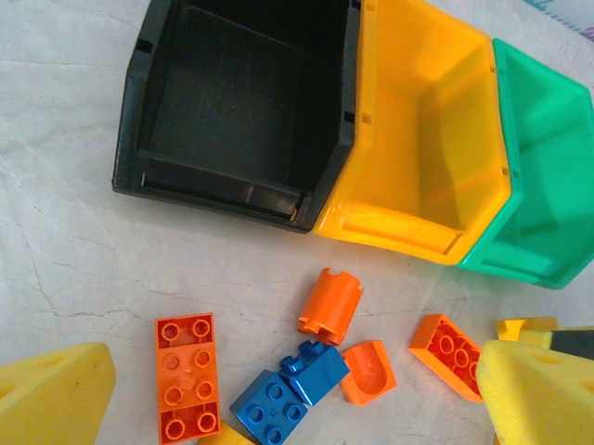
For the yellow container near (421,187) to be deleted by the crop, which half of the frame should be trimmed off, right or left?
right
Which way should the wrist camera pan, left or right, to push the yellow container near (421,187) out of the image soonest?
left
